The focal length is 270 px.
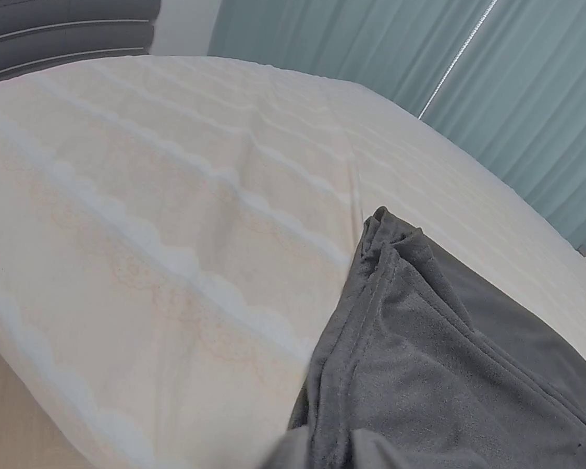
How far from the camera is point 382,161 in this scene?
0.38 metres

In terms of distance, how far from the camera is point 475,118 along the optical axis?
4.234ft

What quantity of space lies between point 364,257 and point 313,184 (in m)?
0.09

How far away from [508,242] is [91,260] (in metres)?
0.54

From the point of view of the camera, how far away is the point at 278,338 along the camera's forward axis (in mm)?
119

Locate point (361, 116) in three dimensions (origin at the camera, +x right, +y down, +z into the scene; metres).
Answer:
(0.145, -0.270, 0.589)

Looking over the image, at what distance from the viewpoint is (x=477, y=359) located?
0.14m

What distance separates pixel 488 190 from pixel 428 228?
555 mm

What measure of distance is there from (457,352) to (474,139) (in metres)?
1.62

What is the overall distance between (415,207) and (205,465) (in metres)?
0.31

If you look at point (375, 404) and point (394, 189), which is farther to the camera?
point (394, 189)

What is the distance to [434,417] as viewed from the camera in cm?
10.5

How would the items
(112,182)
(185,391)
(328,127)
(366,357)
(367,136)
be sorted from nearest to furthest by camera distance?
(185,391) < (366,357) < (112,182) < (328,127) < (367,136)

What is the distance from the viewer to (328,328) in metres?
0.13

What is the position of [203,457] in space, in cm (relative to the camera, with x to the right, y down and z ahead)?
(-3.6, 7.7, 7.4)

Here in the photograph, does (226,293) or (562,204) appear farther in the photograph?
(562,204)

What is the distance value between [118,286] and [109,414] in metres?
0.06

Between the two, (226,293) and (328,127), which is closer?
(226,293)

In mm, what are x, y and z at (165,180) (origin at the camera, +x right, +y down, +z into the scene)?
(-85, -38, 178)

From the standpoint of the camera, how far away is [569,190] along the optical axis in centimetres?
112.0

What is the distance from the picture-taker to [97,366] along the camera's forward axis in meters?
0.09

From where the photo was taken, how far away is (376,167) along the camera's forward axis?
0.35m

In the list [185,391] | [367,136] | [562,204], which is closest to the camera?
[185,391]
